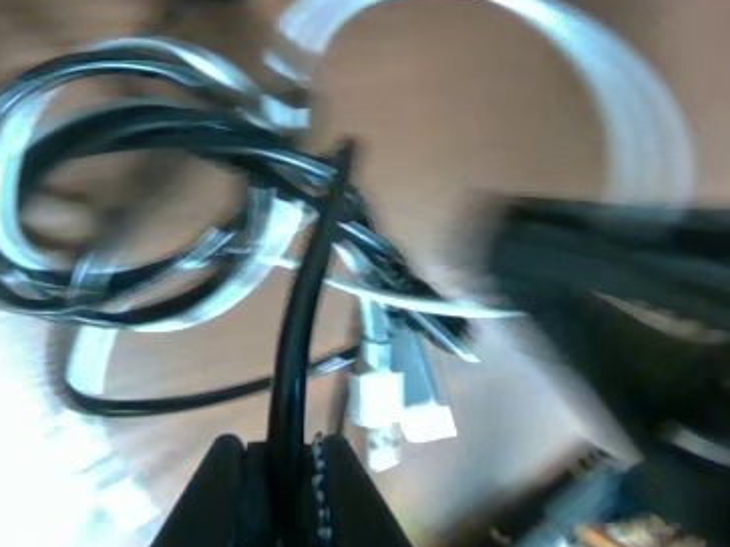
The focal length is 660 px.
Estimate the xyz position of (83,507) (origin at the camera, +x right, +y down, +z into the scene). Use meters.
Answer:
(-0.107, 0.089, 0.241)

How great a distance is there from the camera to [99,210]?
204 millimetres

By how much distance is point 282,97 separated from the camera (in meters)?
0.241

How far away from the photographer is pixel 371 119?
0.913 ft

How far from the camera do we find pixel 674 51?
0.452m

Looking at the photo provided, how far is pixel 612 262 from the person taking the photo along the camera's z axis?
0.133 metres

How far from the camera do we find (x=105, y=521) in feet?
0.822

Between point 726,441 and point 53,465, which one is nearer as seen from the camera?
point 726,441

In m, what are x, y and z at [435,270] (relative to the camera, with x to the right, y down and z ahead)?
(0.035, -0.002, 0.347)

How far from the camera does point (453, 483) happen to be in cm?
44.4

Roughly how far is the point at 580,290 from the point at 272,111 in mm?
142

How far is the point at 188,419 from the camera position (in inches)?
10.34

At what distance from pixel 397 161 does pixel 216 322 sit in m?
0.110

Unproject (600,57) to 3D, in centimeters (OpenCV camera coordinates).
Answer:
(13.4, -12.5, 39.0)

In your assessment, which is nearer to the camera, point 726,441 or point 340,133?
point 726,441

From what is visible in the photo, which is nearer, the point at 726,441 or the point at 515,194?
the point at 726,441

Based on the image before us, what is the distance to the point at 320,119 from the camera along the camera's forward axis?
25.8cm

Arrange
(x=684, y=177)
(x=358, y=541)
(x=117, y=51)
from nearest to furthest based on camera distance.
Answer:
1. (x=358, y=541)
2. (x=117, y=51)
3. (x=684, y=177)

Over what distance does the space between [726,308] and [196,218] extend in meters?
0.168

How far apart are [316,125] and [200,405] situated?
0.123 m

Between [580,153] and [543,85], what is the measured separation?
6.8 centimetres

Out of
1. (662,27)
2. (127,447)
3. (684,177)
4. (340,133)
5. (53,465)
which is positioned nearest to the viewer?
(53,465)

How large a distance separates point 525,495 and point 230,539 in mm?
512
